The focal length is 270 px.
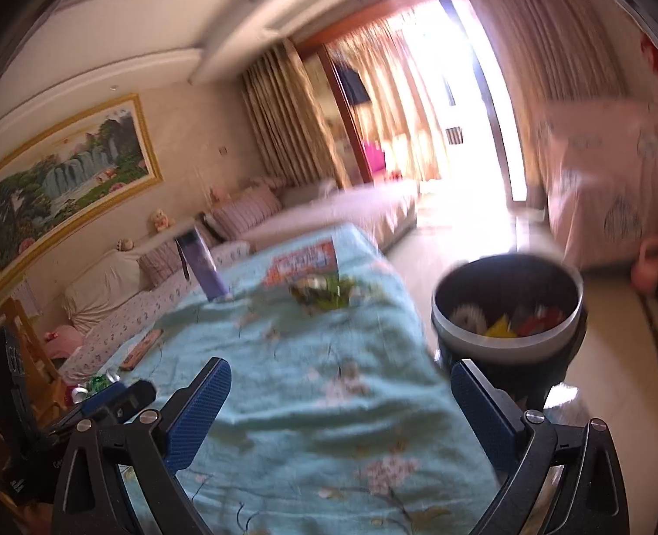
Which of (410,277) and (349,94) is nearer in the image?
(410,277)

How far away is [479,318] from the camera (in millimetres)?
318

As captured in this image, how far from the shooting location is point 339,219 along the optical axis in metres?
1.504

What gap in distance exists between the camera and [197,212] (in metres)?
2.500

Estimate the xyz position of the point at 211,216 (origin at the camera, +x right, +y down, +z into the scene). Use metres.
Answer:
(-1.076, -0.474, 2.279)

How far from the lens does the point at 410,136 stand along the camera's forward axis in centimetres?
323.4

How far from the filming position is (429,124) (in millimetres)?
2989

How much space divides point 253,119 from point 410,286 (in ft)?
8.880

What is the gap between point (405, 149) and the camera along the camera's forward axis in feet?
11.239

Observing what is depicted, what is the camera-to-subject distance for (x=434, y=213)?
2289mm

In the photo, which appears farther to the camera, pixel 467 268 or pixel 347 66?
pixel 347 66

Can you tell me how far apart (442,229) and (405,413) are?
1.923 meters

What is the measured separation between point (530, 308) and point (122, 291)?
8.077 feet

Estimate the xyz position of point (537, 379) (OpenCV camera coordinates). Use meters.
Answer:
(0.218, 0.114, 0.199)

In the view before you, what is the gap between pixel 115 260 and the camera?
5.690 ft

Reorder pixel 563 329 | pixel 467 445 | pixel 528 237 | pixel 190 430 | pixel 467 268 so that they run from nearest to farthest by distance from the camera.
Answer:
pixel 190 430, pixel 467 445, pixel 563 329, pixel 467 268, pixel 528 237

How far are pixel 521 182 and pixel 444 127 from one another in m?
1.677

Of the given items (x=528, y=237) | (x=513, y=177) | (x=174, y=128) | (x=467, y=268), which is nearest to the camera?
(x=467, y=268)

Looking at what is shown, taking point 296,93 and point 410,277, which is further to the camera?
point 296,93

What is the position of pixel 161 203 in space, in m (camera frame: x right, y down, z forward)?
(-1.638, -0.639, 2.196)

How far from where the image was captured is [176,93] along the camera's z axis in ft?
7.056

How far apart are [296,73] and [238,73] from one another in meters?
0.957

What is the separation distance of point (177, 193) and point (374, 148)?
8.282 ft
